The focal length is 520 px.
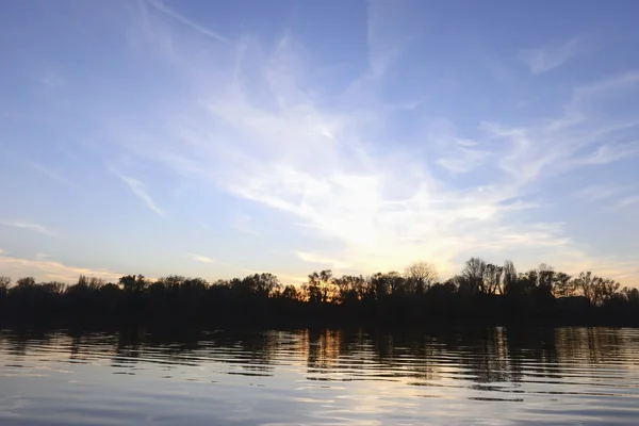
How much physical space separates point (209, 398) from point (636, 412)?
48.5ft

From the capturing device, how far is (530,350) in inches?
1801

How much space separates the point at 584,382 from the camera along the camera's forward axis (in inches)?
970

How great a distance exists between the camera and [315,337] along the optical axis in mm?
70188

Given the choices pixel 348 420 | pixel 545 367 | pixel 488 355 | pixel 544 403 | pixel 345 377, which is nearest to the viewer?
pixel 348 420

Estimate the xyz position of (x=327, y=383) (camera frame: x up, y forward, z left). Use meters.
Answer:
(-7.81, 23.70, -0.36)

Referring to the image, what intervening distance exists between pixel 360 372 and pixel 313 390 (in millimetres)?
7175

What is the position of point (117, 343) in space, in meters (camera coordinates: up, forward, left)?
(-12.55, 49.94, 19.42)

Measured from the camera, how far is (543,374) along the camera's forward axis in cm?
2777

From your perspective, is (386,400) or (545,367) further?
(545,367)

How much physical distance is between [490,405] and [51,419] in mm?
14355

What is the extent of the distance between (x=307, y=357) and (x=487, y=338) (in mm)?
38236

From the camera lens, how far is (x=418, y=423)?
50.0 feet

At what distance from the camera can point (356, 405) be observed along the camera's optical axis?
59.6 ft

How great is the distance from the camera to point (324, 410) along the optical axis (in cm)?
1730

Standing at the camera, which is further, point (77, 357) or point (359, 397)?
point (77, 357)

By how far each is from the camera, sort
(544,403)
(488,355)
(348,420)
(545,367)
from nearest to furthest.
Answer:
(348,420)
(544,403)
(545,367)
(488,355)

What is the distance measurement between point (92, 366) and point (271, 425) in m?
18.4

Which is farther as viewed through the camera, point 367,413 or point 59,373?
point 59,373

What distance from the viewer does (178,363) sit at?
103 ft

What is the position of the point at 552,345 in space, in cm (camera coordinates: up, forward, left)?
(-1347, 5272, -2364)

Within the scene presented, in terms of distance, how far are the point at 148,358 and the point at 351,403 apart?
69.4 feet

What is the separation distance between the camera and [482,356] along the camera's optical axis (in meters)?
39.8
